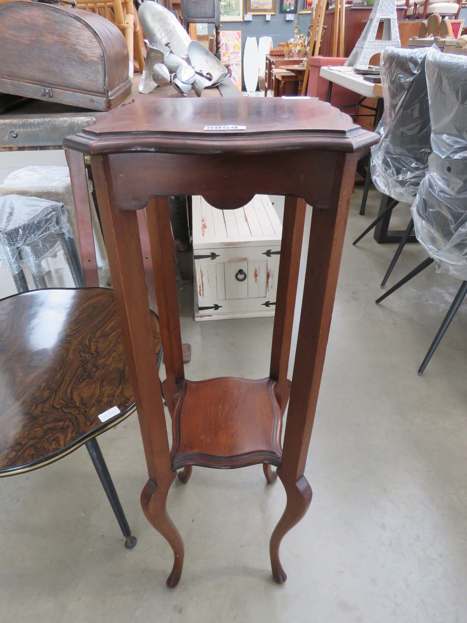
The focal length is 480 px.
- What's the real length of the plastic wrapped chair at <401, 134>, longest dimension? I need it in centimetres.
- 86.3 centimetres
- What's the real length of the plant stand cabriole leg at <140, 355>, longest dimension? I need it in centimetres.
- 76.6 centimetres
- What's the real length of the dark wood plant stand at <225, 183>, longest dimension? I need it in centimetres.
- 79.4 centimetres
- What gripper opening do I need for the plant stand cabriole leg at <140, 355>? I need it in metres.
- 0.044 metres
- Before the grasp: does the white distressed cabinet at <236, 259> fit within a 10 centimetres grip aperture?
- No
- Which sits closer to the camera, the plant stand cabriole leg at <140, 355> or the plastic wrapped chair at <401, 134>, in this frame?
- The plant stand cabriole leg
